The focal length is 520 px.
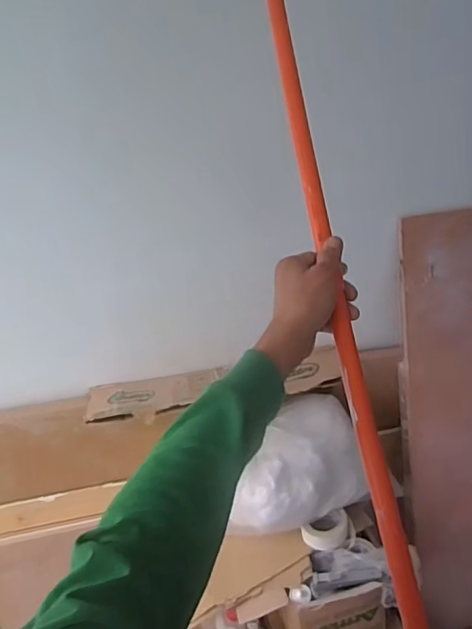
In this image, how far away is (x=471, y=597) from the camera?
4.822 ft

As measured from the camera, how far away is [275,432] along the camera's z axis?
1.21 metres

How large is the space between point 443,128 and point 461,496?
3.303ft

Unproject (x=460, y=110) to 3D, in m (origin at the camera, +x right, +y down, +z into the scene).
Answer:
(0.520, -0.468, 1.233)

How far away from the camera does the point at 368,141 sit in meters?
1.27

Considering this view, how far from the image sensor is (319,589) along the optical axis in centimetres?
114.2

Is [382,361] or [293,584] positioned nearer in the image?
[293,584]

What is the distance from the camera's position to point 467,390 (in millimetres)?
1441

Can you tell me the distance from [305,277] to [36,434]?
3.624ft

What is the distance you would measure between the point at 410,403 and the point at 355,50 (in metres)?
0.89

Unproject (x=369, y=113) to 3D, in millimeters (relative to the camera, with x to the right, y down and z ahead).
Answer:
(315, -466, 1260)

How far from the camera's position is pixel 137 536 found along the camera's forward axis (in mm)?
371

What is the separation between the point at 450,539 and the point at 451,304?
695 mm

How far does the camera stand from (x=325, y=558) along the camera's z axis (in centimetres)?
121.0

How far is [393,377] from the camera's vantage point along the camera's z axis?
1.45 meters

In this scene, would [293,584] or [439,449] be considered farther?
[439,449]

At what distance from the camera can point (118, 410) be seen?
1239 mm

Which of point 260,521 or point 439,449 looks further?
point 439,449

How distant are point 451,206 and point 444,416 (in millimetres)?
567

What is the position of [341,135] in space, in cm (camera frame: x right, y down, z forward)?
(25.4, -42.4, 128.7)

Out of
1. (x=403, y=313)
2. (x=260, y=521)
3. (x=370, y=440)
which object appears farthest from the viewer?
(x=403, y=313)

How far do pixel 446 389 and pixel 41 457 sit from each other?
1.12 m

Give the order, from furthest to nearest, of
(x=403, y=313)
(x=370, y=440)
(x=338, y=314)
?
(x=403, y=313) → (x=338, y=314) → (x=370, y=440)
